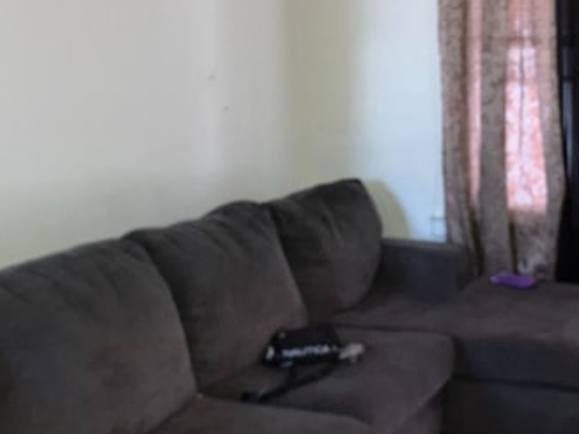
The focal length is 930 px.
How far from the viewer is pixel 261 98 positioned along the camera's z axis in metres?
4.19

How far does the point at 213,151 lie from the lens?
151 inches

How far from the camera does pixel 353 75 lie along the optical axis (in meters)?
4.30

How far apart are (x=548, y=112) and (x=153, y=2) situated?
162 cm

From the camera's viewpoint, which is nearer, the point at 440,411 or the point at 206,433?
the point at 206,433

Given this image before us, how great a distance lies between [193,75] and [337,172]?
3.32 ft

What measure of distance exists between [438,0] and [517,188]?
88 cm

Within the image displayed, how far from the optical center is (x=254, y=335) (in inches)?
116

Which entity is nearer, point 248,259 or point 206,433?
point 206,433

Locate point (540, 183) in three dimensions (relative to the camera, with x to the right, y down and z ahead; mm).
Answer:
(1048, -140, 3829)

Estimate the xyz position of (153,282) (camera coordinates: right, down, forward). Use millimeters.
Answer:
(-377, 181, 2622)

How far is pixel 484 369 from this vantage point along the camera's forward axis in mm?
3092

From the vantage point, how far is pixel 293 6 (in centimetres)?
437

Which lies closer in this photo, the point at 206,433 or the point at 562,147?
the point at 206,433

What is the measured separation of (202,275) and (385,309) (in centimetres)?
96

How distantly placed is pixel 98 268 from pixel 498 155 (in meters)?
1.96

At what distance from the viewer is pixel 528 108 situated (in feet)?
12.5

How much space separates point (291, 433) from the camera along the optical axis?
235 cm

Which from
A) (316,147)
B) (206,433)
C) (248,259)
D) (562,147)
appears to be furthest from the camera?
(316,147)

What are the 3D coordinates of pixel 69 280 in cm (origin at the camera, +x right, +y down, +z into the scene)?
(-56, 16, 242)

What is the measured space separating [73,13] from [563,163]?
6.53ft

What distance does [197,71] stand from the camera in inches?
146

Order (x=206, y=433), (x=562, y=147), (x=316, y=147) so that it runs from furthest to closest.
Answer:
(x=316, y=147)
(x=562, y=147)
(x=206, y=433)
